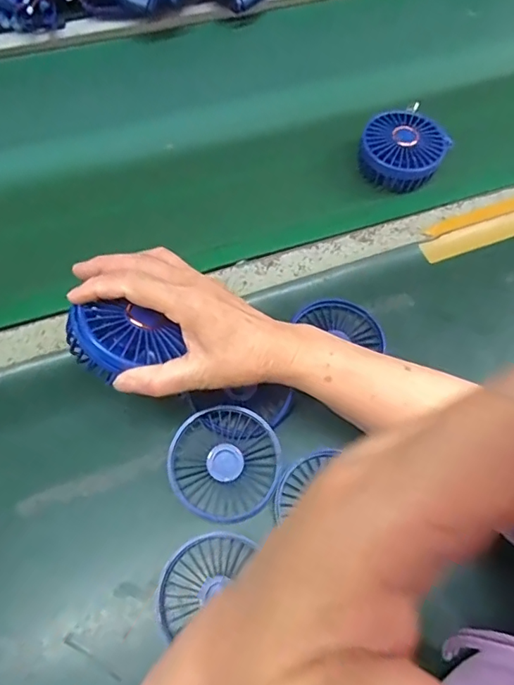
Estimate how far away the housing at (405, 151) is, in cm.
54.0
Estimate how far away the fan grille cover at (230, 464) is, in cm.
40.1
